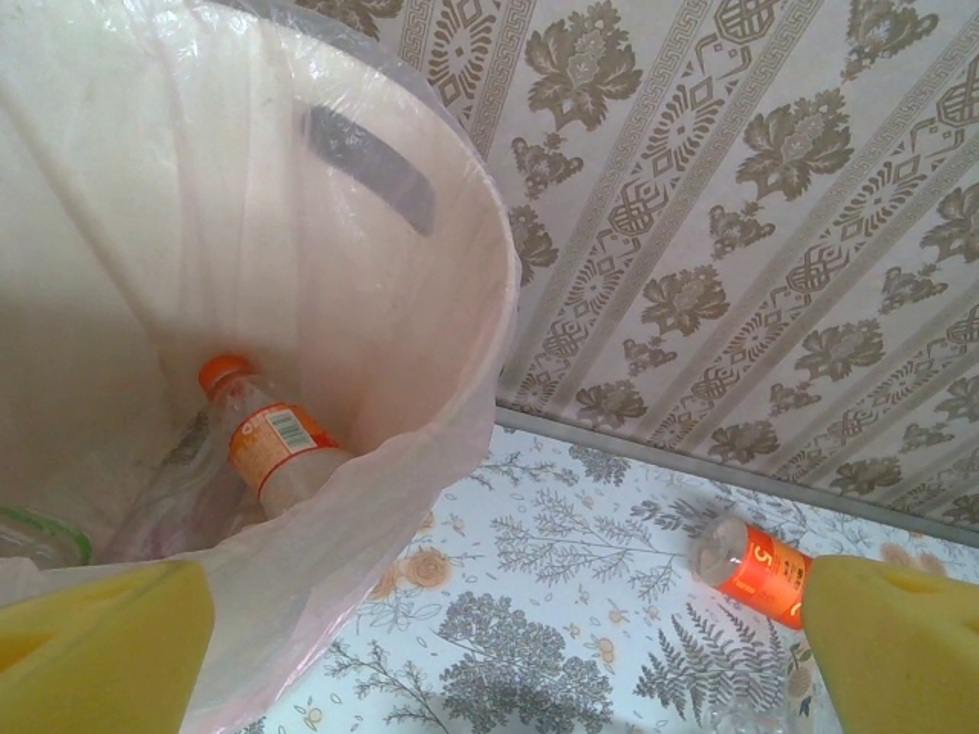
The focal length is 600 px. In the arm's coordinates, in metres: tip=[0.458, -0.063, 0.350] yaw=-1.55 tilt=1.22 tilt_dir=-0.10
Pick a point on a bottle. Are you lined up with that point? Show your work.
Bottle: at (280, 450)
Where the gripper would land if lowered straight down: below the image
Gap right in the image ≈ -0.063 m
Gap up in the image ≈ 0.158 m
Image right, in the arm's axes = (cos(yaw), sin(yaw)) = (cos(-1.55), sin(-1.55)) = (0.021, -1.000)
Image up, in the arm's axes = (-sin(yaw), cos(yaw)) = (1.000, 0.021)
Move = gap right * image right + gap up * image up = -0.063 * (0.021, -1.000) + 0.158 * (1.000, 0.021) = (0.157, 0.066) m
Goal = tip + move = (0.458, -0.063) + (0.157, 0.066) = (0.615, 0.003) m
Distance to move = sqrt(0.157^2 + 0.066^2) = 0.170 m
Lined up (within 0.02 m)? 0.170 >= 0.02, so no
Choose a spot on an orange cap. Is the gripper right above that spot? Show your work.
Orange cap: at (225, 366)
Where the gripper would land if lowered straight down: below the image
Gap right in the image ≈ -0.113 m
Gap up in the image ≈ 0.229 m
Image right, in the arm's axes = (cos(yaw), sin(yaw)) = (cos(-1.55), sin(-1.55)) = (0.021, -1.000)
Image up, in the arm's axes = (-sin(yaw), cos(yaw)) = (1.000, 0.021)
Move = gap right * image right + gap up * image up = -0.113 * (0.021, -1.000) + 0.229 * (1.000, 0.021) = (0.227, 0.118) m
Goal = tip + move = (0.458, -0.063) + (0.227, 0.118) = (0.685, 0.055) m
Distance to move = sqrt(0.227^2 + 0.118^2) = 0.256 m
Lined up (within 0.02 m)? 0.256 >= 0.02, so no
